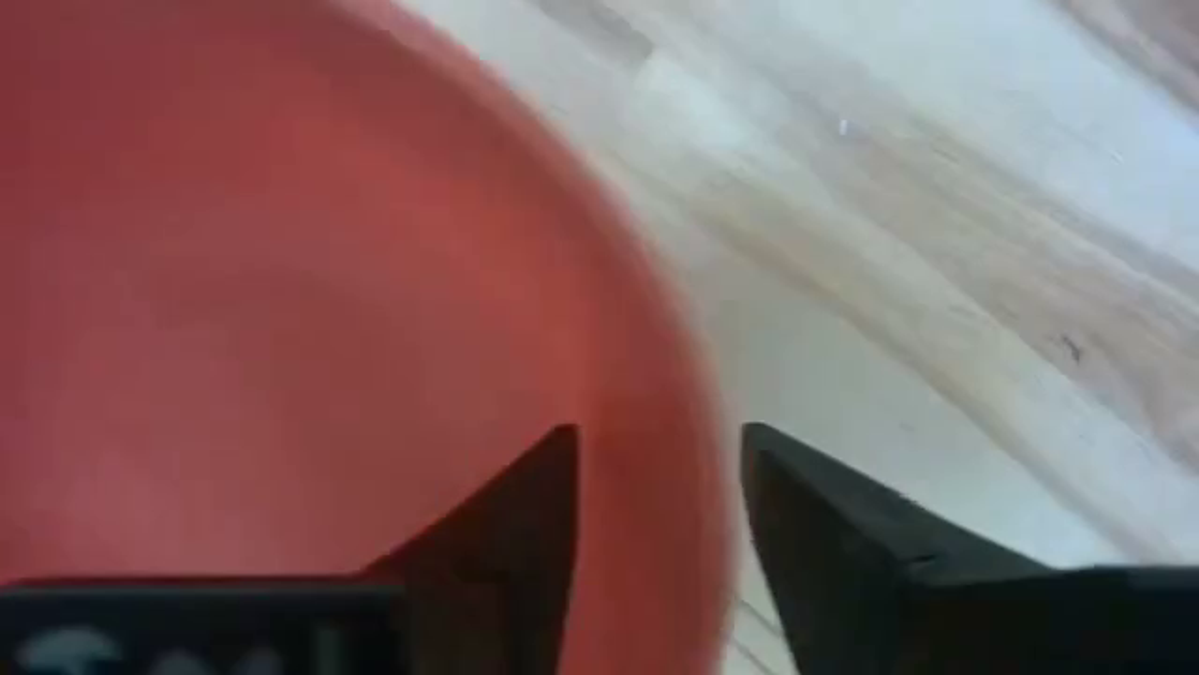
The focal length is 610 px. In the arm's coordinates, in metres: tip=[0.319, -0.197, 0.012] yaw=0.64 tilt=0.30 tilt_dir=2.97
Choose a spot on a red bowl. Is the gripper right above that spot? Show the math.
Red bowl: at (330, 291)
Where the gripper would land: (671, 415)
Gap right in the image ≈ -0.077 m
Gap up in the image ≈ 0.025 m
Image right, in the arm's axes = (cos(yaw), sin(yaw)) = (cos(0.64), sin(0.64)) = (0.802, 0.597)
Image up, in the arm's axes = (-sin(yaw), cos(yaw)) = (-0.597, 0.802)
Move = gap right × image right + gap up × image up = -0.077 × (0.802, 0.597) + 0.025 × (-0.597, 0.802) = (-0.077, -0.026) m
Target = tip + move = (0.319, -0.197) + (-0.077, -0.026) = (0.242, -0.223) m
Distance to move = √((-0.077)² + (-0.026)²) = 0.081 m
Lined up (within 0.02 m)? 0.081 ≥ 0.02, so no
